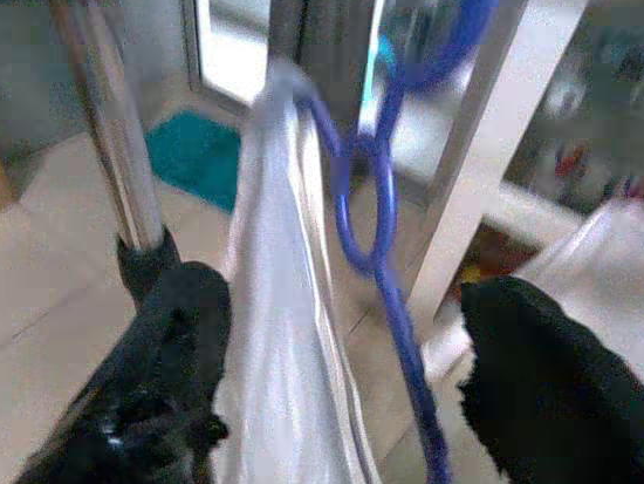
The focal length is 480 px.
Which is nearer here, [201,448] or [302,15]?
[201,448]

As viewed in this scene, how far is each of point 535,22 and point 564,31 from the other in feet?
0.11

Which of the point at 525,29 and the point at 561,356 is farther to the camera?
the point at 525,29

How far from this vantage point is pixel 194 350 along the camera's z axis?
0.245ft

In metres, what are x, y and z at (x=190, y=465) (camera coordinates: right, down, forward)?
(-0.020, 0.033, 0.069)

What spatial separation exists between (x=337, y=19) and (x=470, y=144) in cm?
45.3

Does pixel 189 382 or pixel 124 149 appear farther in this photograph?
pixel 124 149

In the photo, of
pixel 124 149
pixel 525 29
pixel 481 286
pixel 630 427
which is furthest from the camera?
pixel 525 29

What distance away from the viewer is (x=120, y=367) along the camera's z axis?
63 millimetres

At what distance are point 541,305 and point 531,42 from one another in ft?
1.95

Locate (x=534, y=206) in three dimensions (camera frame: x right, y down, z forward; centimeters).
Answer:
(31.3, -5.2, 70.3)

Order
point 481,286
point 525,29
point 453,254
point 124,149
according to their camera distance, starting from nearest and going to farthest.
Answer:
point 481,286
point 124,149
point 525,29
point 453,254

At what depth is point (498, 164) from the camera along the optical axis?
0.69 metres

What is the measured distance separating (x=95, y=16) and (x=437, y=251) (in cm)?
72.7

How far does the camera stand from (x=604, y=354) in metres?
0.07

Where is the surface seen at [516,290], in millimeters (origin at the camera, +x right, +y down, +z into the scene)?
(35, 9, 86)

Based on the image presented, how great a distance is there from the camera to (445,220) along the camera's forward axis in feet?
2.57

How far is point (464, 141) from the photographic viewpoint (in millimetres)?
703

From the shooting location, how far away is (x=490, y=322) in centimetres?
9.1

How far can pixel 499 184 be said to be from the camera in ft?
2.32

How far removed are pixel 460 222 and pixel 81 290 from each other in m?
0.82

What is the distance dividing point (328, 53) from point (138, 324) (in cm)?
102.4

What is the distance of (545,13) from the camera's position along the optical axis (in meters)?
0.55
